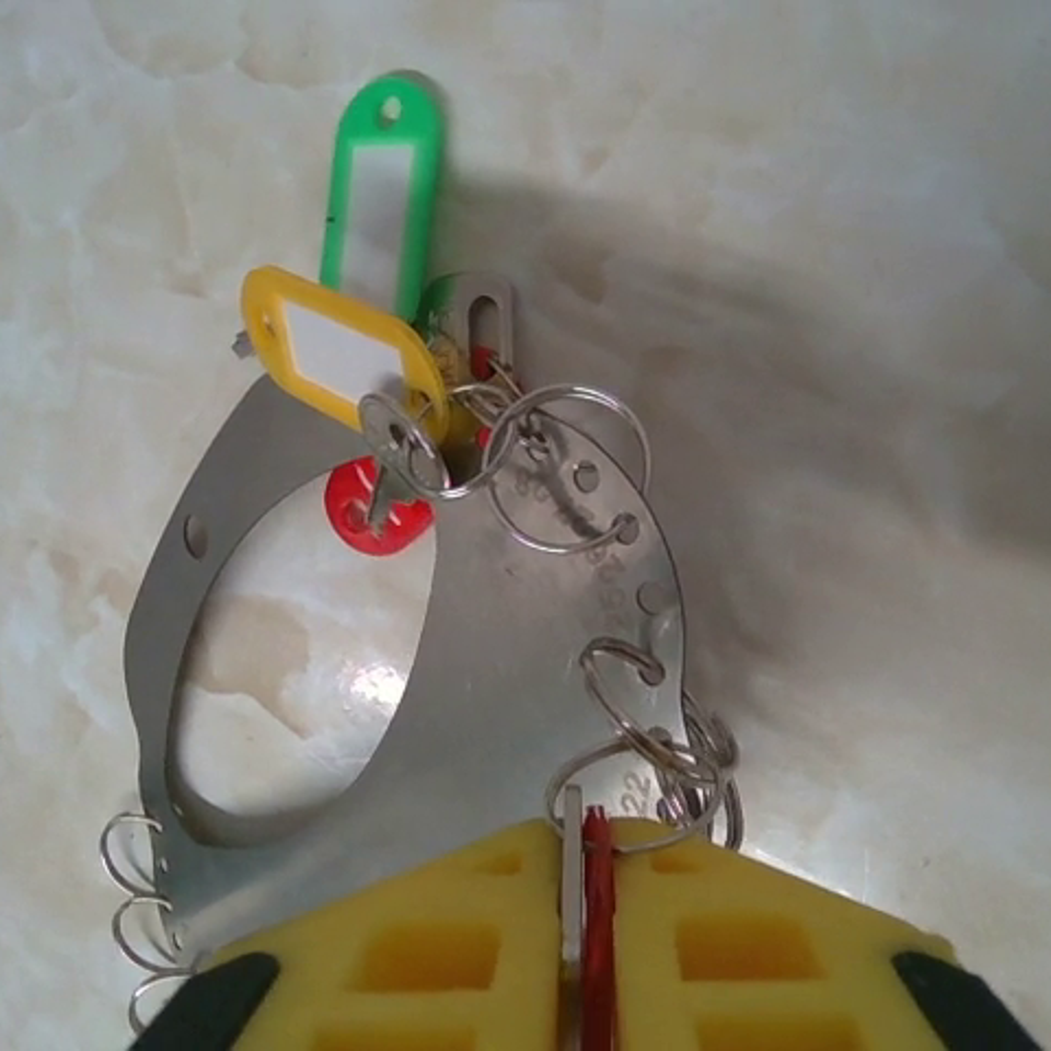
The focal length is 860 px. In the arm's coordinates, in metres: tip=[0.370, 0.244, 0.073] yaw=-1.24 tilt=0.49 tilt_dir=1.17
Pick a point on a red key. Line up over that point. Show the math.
Red key: at (592, 920)
Spot straight below the gripper: (674, 751)
Error right in the picture ≈ 0.009 m (measured parallel to the ground, though from here the point appears left of the landing spot)
Error up in the picture ≈ 0.007 m (measured parallel to the ground, though from here the point appears below the landing spot)
Picture right, in the arm's axes = (cos(yaw), sin(yaw)) = (cos(-1.24), sin(-1.24)) = (0.325, -0.946)
Picture up, in the arm's axes = (-sin(yaw), cos(yaw)) = (0.946, 0.325)
Move = error right * picture right + error up * picture up = 0.009 * (0.325, -0.946) + 0.007 * (0.946, 0.325) = (0.010, -0.006) m
Target = tip + move = (0.370, 0.244) + (0.010, -0.006) = (0.380, 0.238) m
Length of the move = sqrt(0.010^2 + (-0.006)^2) = 0.012 m
Lined up to begin with (within 0.02 m)? 0.012 < 0.02, so yes
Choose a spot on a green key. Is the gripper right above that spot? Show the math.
Green key: at (384, 187)
Spot straight below the gripper: (674, 751)
Error right in the picture ≈ -0.060 m
Error up in the picture ≈ 0.088 m
Picture right, in the arm's axes = (cos(yaw), sin(yaw)) = (cos(-1.24), sin(-1.24)) = (0.325, -0.946)
Picture up, in the arm's axes = (-sin(yaw), cos(yaw)) = (0.946, 0.325)
Move = error right * picture right + error up * picture up = -0.060 * (0.325, -0.946) + 0.088 * (0.946, 0.325) = (0.064, 0.085) m
Target = tip + move = (0.370, 0.244) + (0.064, 0.085) = (0.434, 0.329) m
Length of the move = sqrt(0.064^2 + 0.085^2) = 0.106 m
Lined up (within 0.02 m)? 0.106 >= 0.02, so no
